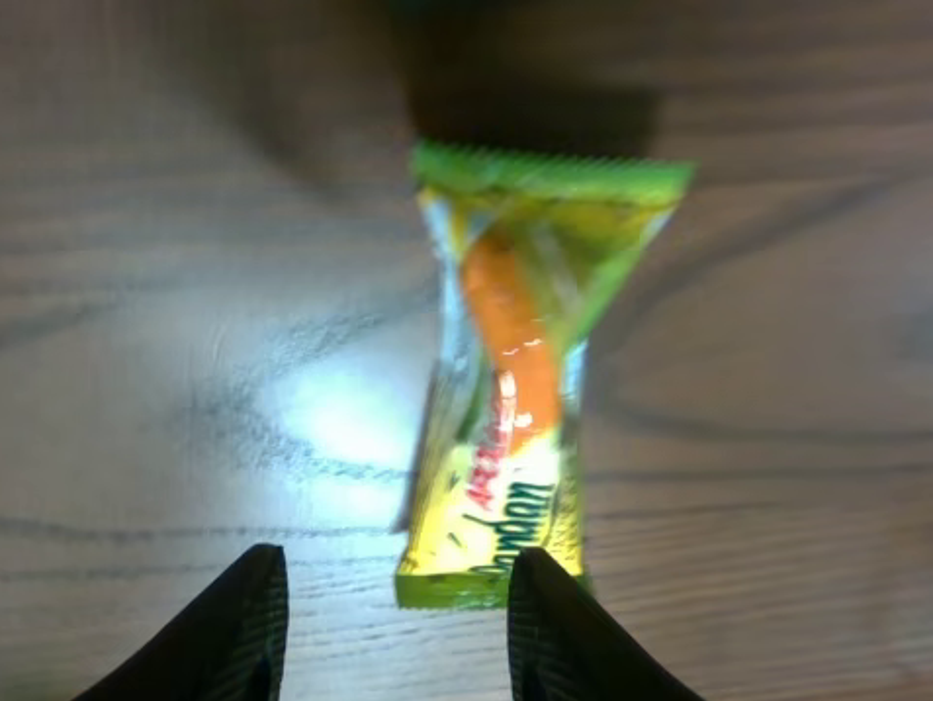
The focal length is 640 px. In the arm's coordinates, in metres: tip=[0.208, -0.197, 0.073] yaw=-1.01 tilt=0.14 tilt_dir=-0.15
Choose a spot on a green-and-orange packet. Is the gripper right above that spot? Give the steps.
Green-and-orange packet: pixel (542, 222)
Where the gripper would land: (365, 376)
Error right in the image: about 0.036 m
Error up in the image: about 0.045 m
Image right, in the arm's axes = (cos(yaw), sin(yaw)) = (cos(-1.01), sin(-1.01)) = (0.532, -0.847)
Image up, in the arm's axes = (-sin(yaw), cos(yaw)) = (0.847, 0.532)
Move = error right * image right + error up * image up = 0.036 * (0.532, -0.847) + 0.045 * (0.847, 0.532) = (0.057, -0.007) m
Goal = tip + move = (0.208, -0.197) + (0.057, -0.007) = (0.265, -0.204) m
Distance to move = sqrt(0.057^2 + (-0.007)^2) = 0.057 m
Lined up (within 0.02 m)? 0.057 >= 0.02, so no
